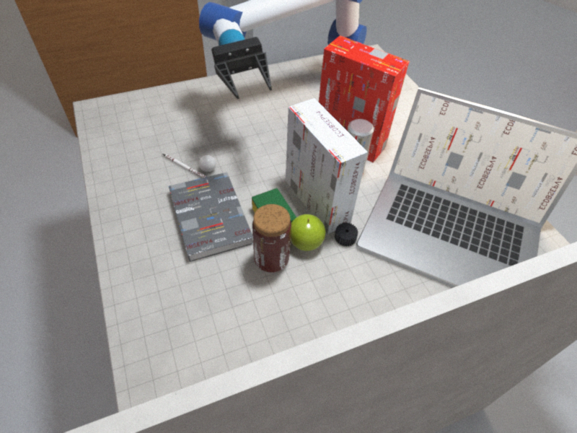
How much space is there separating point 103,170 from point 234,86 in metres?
0.40

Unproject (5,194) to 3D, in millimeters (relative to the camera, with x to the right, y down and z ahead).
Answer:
(-1211, -94, 1863)

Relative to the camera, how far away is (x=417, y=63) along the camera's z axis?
261.5 cm

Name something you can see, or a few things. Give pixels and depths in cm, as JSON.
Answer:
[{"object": "pen", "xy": [184, 166], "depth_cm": 98.6}, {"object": "gear", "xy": [346, 234], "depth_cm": 86.0}, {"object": "box", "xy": [323, 164], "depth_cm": 78.4}, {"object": "jar", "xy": [271, 237], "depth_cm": 73.9}]

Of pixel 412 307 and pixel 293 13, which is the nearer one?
pixel 412 307

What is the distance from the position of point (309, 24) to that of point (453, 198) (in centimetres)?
186.1

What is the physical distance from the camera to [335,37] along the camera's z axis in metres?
1.08

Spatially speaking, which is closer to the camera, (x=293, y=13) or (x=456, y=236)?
(x=456, y=236)

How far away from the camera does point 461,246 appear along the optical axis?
863 millimetres

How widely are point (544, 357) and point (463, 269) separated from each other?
13.81 inches

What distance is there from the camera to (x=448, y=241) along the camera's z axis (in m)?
0.87

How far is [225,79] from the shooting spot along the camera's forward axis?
2.596ft

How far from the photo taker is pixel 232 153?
3.372 feet

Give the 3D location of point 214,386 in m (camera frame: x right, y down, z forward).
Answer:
(-0.063, 0.144, 0.369)

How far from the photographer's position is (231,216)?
0.88 m

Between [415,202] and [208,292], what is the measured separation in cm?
47.0

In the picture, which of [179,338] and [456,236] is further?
[456,236]

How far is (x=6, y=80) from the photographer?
2.37 meters
